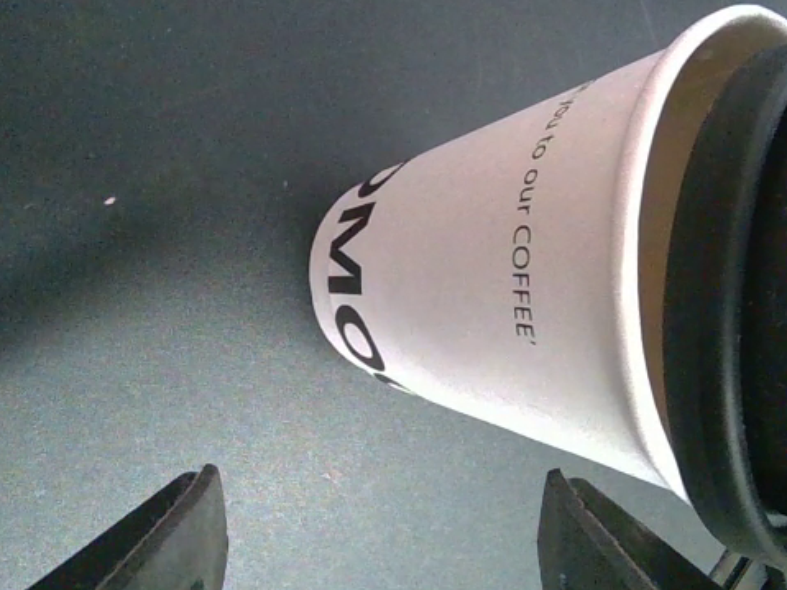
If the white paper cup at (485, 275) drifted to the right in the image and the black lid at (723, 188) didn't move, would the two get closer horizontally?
yes
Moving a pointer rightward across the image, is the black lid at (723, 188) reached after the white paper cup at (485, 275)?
yes
